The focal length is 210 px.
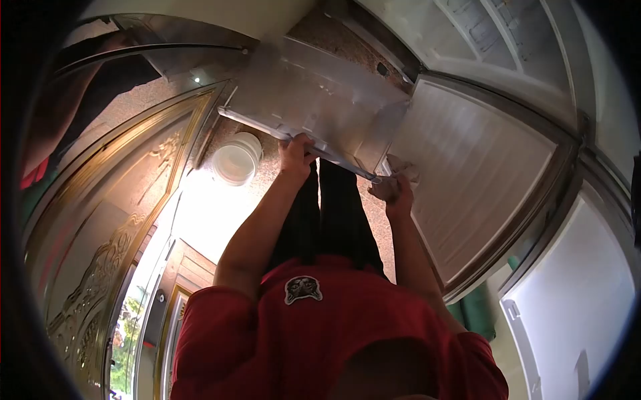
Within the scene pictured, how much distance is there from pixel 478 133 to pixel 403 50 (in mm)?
648

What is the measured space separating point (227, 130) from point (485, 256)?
1143mm

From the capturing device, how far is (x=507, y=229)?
300 millimetres

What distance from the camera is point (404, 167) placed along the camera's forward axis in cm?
53.7

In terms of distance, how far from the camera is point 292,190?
37.1 centimetres

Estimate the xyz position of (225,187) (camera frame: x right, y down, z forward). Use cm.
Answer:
(-67.7, -9.2, 116.1)

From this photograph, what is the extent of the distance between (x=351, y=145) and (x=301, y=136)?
297mm

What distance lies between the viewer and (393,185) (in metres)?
0.504

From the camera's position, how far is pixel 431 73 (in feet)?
2.208

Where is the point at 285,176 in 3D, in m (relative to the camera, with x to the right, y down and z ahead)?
(-0.087, -0.047, 0.364)

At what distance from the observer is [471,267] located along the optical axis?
1.204ft

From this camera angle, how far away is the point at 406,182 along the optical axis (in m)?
0.498

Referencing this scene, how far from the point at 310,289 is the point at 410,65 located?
3.134ft

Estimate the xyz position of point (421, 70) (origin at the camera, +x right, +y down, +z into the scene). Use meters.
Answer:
(0.384, -0.577, 0.705)

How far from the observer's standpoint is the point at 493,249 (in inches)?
12.79

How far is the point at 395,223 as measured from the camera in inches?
19.26
